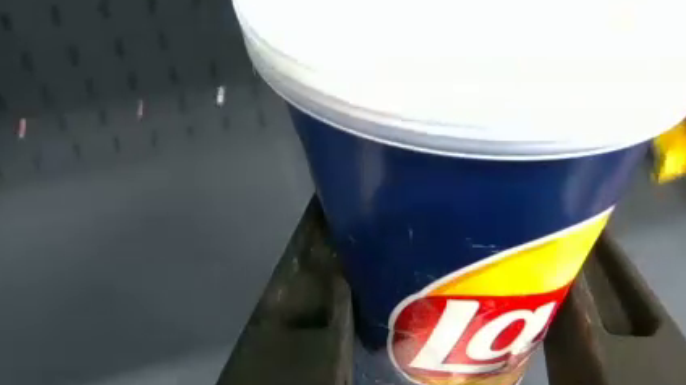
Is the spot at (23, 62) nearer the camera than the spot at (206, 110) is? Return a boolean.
true
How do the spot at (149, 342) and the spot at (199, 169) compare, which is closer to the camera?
the spot at (149, 342)
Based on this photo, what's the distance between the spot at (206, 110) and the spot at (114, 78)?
around 5.7 cm
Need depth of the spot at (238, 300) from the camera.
around 31.0 cm
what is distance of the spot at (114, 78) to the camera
around 33.1 cm
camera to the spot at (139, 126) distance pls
around 35.9 cm
